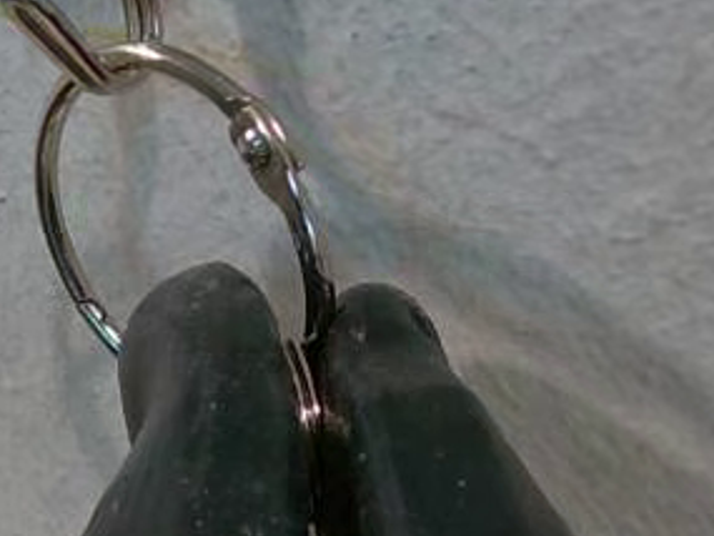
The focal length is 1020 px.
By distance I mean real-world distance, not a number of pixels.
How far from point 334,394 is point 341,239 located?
25 mm

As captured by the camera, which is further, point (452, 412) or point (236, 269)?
point (236, 269)

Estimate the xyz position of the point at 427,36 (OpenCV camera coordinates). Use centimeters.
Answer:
(0.7, -2.3, 10.3)

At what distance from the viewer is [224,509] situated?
6.5 centimetres

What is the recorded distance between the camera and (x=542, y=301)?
113mm

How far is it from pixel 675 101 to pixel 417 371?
0.03m

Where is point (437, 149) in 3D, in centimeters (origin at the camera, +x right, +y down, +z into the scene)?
(0.8, -1.2, 10.8)

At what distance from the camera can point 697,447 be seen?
11.5 centimetres

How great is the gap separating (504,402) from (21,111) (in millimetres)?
70

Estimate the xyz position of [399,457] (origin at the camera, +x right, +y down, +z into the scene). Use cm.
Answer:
(0.3, 1.4, 7.5)

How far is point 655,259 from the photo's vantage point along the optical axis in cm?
10.6

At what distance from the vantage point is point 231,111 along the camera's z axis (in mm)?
107

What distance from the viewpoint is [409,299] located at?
110mm

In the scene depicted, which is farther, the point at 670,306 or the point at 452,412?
the point at 670,306

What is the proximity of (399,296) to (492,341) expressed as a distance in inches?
0.55

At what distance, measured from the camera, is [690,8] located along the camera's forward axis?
0.09 meters

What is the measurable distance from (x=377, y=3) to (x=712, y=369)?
0.05 meters

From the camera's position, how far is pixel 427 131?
4.24 inches

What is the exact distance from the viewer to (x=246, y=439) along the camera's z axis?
0.241 ft
